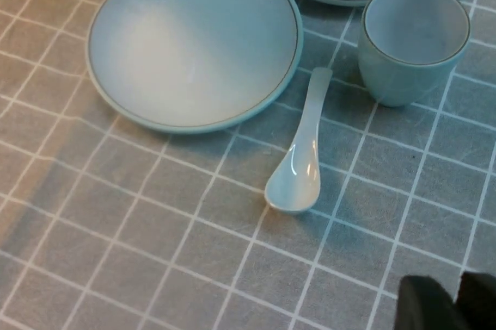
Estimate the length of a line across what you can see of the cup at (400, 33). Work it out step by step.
Physical span ≈ 7.6 cm
Opposite edges: (368, 2), (444, 77)
Span in pixels = √((444 − 368)² + (77 − 2)²) = 107 px
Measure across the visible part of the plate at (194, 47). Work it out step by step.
Physical span ≈ 17.8 cm
Opposite edges: (87, 55), (300, 55)
Span in pixels = 300 − 87 = 213 px
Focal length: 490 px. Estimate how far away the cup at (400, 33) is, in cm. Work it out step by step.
Distance from the camera = focal length × physical span / span in pixels = 490 × 7.6 / 107 = 34.8 cm
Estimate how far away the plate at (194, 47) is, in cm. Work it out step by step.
Distance from the camera = focal length × physical span / span in pixels = 490 × 17.8 / 213 = 40.9 cm
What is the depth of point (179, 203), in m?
0.38
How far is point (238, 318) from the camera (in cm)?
34.4
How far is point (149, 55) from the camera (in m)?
0.42
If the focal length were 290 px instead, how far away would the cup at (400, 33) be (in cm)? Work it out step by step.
Distance from the camera = focal length × physical span / span in pixels = 290 × 7.6 / 107 = 20.6 cm
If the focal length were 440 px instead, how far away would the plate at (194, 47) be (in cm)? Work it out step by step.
Distance from the camera = focal length × physical span / span in pixels = 440 × 17.8 / 213 = 36.8 cm
